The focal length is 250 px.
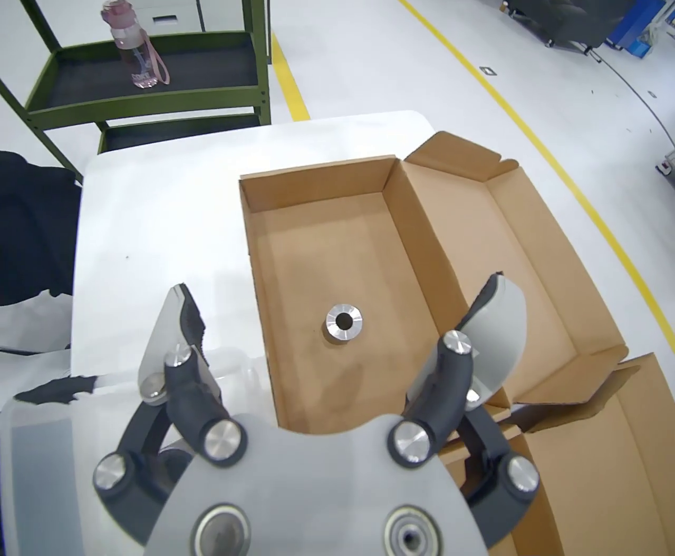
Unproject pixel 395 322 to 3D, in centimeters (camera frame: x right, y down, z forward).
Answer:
(8.0, 7.1, 31.1)

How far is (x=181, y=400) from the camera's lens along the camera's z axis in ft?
0.230

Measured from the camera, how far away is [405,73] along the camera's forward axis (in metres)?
1.566

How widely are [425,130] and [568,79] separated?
2.533m

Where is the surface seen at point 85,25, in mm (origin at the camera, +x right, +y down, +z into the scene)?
(-1687, -1653, 1489)

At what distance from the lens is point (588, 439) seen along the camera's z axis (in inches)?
9.18

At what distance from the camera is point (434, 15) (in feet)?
6.600

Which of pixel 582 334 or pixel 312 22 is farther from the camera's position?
pixel 312 22

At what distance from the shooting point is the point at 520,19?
2.265 meters

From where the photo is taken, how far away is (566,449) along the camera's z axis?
0.219 meters

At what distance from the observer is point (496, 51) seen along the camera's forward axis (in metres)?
1.844

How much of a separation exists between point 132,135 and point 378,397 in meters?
1.256

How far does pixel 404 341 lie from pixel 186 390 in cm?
27.1

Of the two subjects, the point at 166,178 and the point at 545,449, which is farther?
the point at 166,178

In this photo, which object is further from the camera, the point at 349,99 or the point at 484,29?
the point at 484,29

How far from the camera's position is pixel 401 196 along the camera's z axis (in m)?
0.342

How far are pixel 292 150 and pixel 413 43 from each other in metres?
2.055

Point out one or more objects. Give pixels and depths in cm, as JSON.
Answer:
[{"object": "silver bushing", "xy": [343, 321], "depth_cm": 26.1}, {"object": "cardboard box", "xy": [295, 248], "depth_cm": 34.0}]
